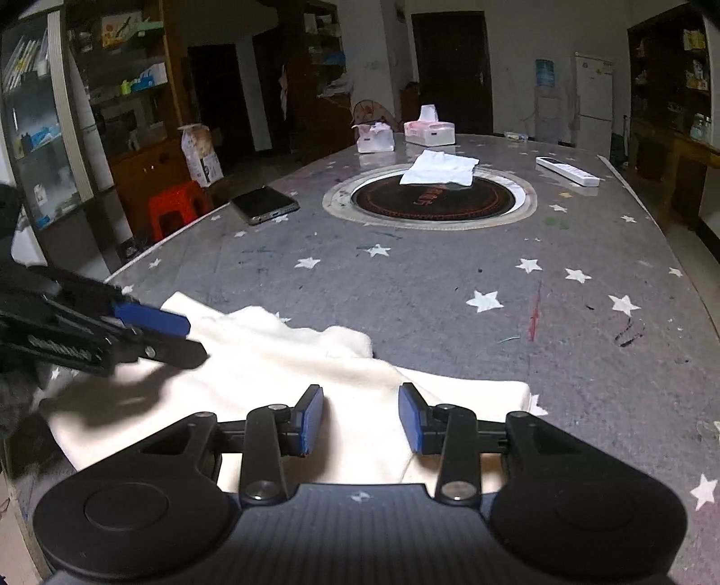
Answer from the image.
### Which has the lower depth value, pixel x=294, y=154 or pixel x=126, y=124?
Pixel x=126, y=124.

### Is pixel x=124, y=236 more in the foreground than pixel x=417, y=247?
Nope.

### distance from camera to pixel x=583, y=138? (Unit: m)
3.1 m.

### distance pixel x=467, y=447 and pixel x=583, y=138
(Unit: m)
4.6 m.

### Who's closer to the camera, pixel x=467, y=447 or pixel x=368, y=394?
Pixel x=467, y=447.

### Estimate the distance that separates pixel x=294, y=154 and pixel x=368, y=394. (Unit: m)
4.4 m.

